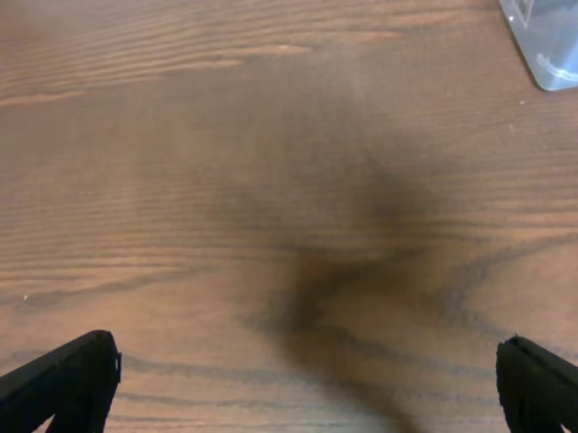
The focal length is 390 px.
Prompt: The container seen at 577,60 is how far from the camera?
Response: 232 mm

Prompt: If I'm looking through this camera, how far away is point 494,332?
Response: 217 mm

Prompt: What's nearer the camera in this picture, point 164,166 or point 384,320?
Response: point 384,320

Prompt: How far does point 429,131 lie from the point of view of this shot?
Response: 273 mm

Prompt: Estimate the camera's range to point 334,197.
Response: 272 mm

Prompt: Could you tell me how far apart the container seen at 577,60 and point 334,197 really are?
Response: 175 mm

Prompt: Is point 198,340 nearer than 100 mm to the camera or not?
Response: no

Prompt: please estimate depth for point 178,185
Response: 309 mm

